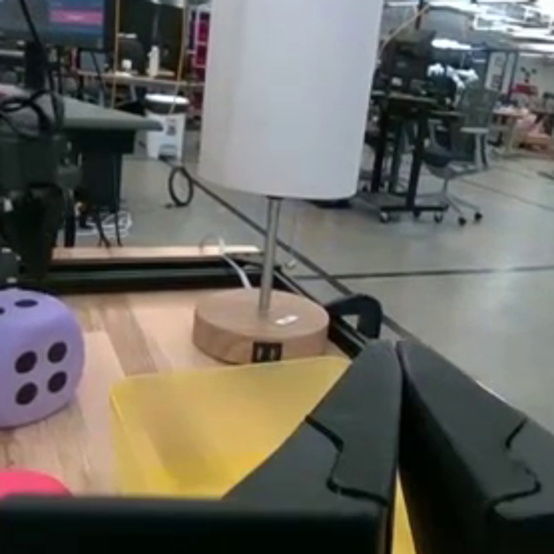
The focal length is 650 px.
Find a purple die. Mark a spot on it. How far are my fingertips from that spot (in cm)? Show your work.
Where the fingertips would meet: pixel (399, 365), depth ≈ 10.9 cm
Purple die: pixel (10, 343), depth ≈ 46.2 cm
Forward = object depth − fingertip depth = 46.2 − 10.9 = 35.3 cm
Right of the fingertips ≈ -24.2 cm
Down from the fingertips ≈ 4.5 cm
Total distance = √(forward² + right² + down²) = √(35.3² + (-24.2)² + 4.5²) = 43.0 cm
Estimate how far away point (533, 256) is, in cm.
458.5
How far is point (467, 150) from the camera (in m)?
5.419
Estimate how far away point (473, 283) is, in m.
3.812
